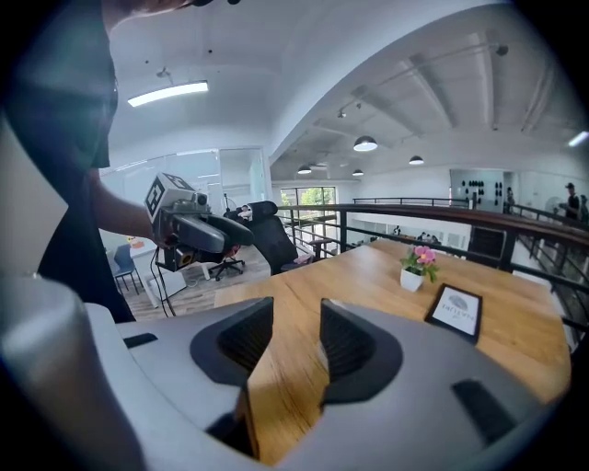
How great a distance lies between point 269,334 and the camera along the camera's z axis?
0.292ft

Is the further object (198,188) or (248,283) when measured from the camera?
(198,188)

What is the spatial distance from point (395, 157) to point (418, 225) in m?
2.673

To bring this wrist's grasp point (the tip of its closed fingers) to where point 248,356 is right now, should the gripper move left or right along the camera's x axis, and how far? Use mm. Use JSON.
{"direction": "left", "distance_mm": 23}

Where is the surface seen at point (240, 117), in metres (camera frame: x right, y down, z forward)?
(-1.161, -2.425, 2.299)

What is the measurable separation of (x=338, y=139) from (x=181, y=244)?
5.525 metres

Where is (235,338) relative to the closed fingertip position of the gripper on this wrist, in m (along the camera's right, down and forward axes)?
(-0.026, 0.004, -0.045)

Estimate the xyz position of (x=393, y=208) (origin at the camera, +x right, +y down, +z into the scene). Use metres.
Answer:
(0.662, -0.169, 0.831)

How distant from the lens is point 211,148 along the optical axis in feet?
7.458

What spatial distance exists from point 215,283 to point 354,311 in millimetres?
2350

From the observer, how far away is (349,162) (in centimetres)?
556.7

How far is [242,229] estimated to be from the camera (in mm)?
214

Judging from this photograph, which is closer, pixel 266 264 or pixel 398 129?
pixel 266 264

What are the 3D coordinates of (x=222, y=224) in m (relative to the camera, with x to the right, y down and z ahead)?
(-0.125, -0.016, 0.219)

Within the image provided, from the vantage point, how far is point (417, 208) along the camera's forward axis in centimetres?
67.5

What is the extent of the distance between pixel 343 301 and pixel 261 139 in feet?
10.709

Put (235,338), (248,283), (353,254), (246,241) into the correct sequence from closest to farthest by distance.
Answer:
(235,338) < (246,241) < (248,283) < (353,254)

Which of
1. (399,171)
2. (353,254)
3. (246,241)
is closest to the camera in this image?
(246,241)

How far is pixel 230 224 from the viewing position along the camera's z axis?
0.706 feet

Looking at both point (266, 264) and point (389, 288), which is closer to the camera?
point (389, 288)

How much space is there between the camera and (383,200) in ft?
17.485

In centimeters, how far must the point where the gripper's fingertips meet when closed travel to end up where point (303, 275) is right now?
46.1

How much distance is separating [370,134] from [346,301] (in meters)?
5.409

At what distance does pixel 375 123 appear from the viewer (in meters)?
3.124

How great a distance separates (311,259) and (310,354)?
3.538ft

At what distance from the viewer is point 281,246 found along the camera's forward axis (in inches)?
51.48

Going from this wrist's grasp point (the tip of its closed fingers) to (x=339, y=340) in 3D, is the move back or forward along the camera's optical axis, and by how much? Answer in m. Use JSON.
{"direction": "back", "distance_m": 0.035}
